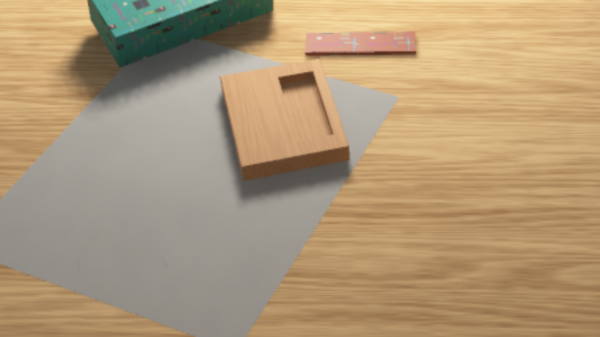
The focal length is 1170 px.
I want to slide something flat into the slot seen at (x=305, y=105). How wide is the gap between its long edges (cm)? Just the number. 3.4
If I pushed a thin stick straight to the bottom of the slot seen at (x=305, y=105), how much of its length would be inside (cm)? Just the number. 1.0
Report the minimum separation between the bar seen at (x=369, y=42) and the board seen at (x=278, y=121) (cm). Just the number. 2.6
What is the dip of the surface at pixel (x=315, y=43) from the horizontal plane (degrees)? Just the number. 0
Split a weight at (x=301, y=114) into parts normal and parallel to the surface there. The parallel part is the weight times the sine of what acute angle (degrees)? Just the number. 0
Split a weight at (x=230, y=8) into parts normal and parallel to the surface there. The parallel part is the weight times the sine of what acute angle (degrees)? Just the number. 81
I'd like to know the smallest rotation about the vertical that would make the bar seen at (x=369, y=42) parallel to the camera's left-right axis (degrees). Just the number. 3
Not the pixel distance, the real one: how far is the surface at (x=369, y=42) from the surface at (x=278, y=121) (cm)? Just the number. 15.3
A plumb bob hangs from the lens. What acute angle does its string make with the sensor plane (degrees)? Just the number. 46
